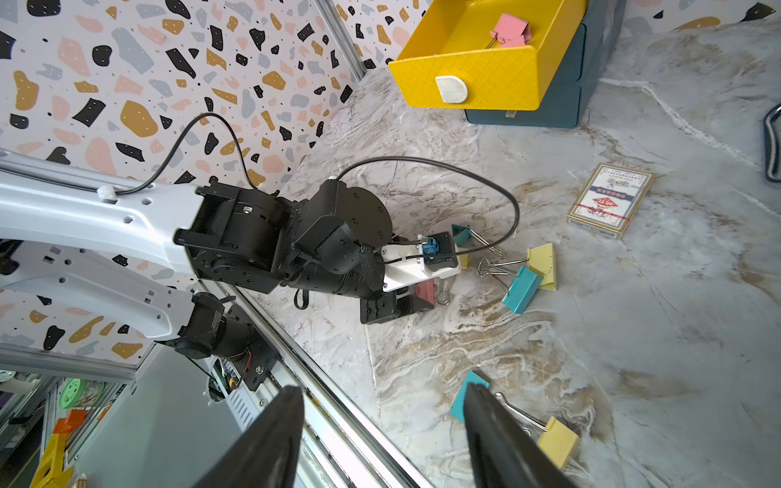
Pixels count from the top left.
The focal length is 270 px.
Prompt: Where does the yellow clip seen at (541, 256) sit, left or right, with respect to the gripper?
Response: Right.

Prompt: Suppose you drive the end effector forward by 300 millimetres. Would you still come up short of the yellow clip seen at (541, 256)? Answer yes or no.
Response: No.

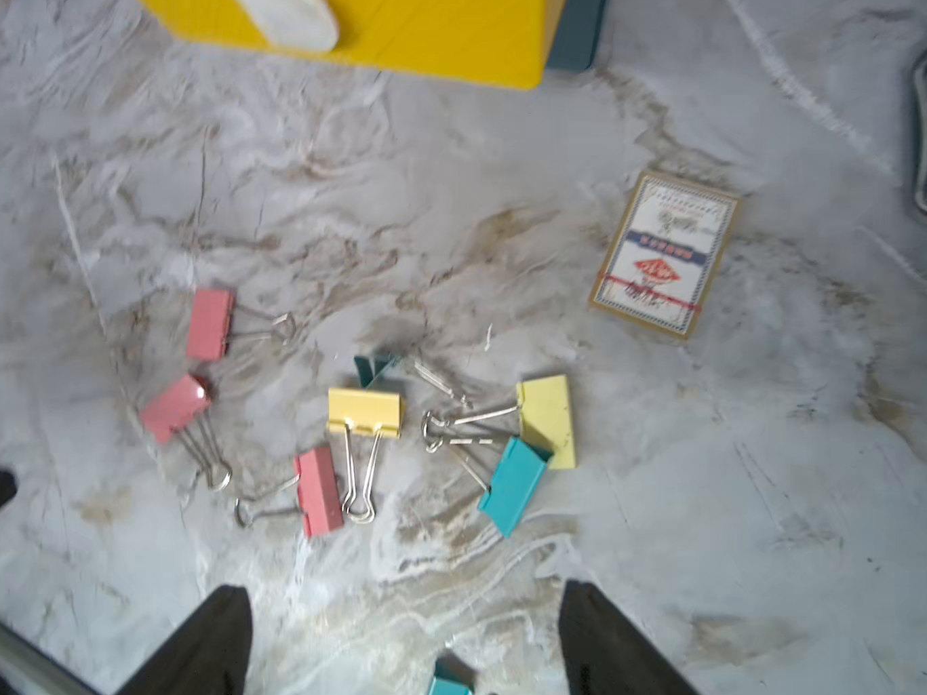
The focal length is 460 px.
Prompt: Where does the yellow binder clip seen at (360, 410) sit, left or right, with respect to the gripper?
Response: Left.

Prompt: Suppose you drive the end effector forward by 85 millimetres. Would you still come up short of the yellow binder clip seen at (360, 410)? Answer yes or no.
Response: Yes.

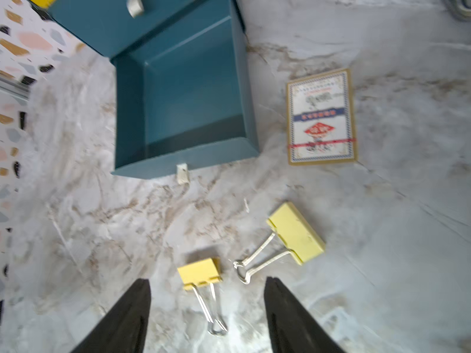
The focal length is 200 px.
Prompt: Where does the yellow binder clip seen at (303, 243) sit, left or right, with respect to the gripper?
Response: Right.

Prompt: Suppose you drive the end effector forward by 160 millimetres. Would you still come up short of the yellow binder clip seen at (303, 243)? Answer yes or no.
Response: No.

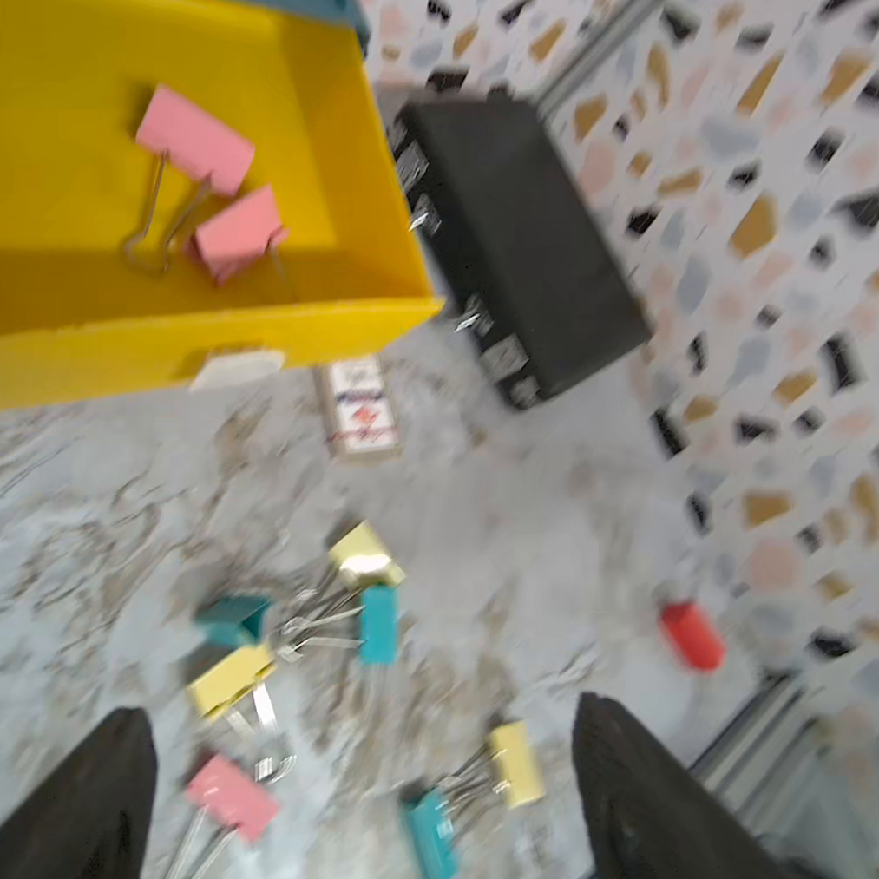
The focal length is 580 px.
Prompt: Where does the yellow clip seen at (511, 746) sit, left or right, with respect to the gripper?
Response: Right.

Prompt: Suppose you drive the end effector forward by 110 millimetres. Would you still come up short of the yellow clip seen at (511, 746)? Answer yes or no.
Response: Yes.

